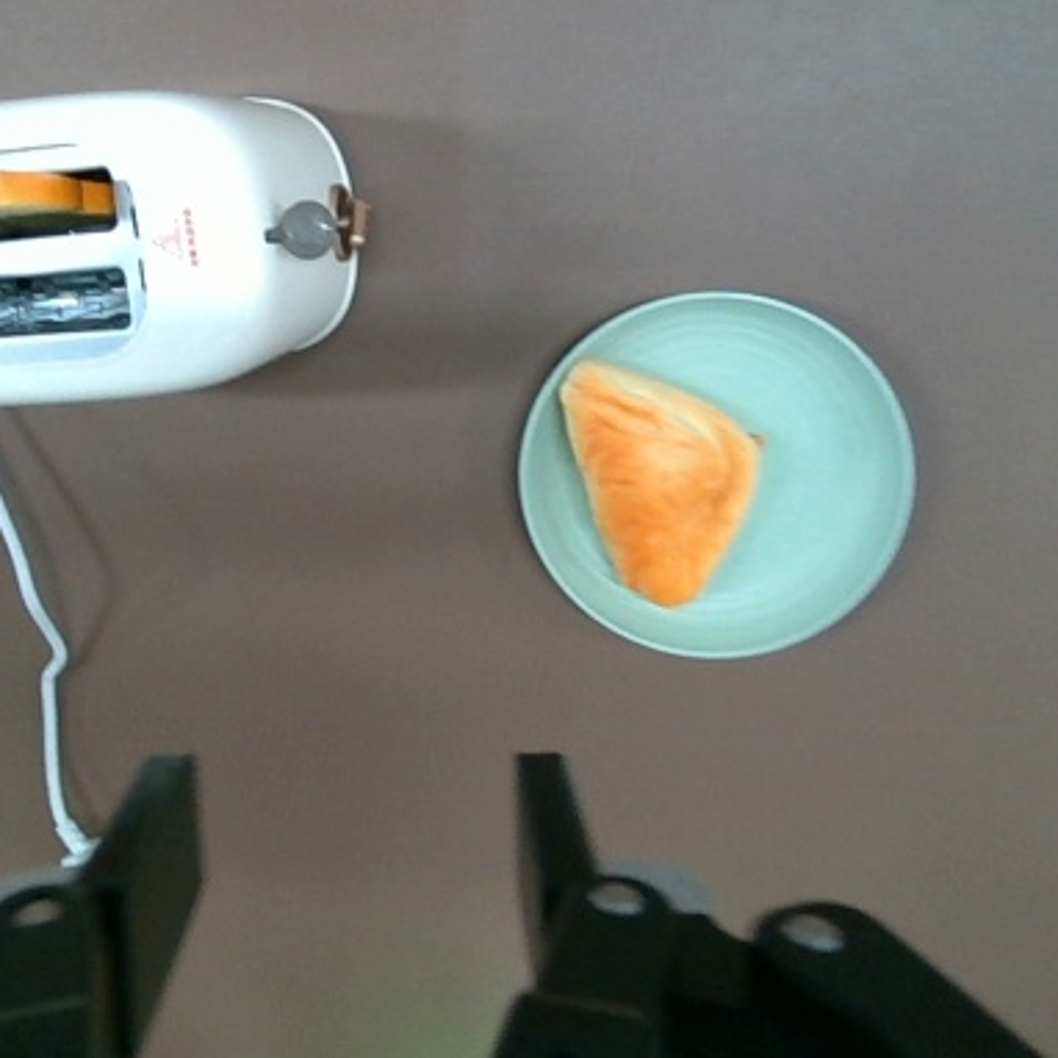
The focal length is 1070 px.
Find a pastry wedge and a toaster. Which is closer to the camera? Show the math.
Pastry wedge: pixel (668, 463), depth ≈ 53.1 cm
Toaster: pixel (217, 270), depth ≈ 43.5 cm
Depths: 43.5 < 53.1
Answer: toaster
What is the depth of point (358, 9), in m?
0.557
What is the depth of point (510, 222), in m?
0.567
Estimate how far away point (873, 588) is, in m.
0.572
